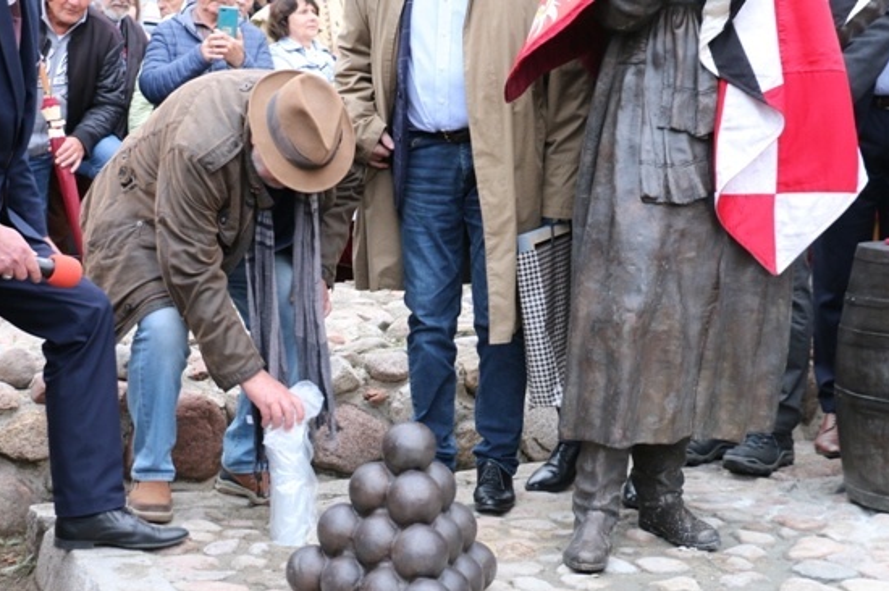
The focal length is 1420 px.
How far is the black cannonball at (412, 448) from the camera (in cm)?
366.8
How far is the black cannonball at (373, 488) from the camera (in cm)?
367.4
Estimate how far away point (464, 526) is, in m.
3.754
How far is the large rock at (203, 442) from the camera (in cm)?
505.1
